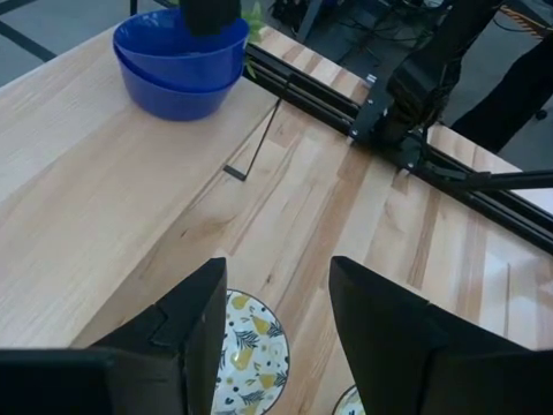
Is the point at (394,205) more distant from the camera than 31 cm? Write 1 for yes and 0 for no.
1
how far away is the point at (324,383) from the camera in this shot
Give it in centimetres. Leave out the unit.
41.1
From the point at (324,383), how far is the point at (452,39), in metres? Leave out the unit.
0.443
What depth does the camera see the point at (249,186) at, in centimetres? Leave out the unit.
53.6
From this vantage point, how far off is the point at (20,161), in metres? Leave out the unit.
0.276
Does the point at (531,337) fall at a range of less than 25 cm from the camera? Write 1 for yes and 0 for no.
0
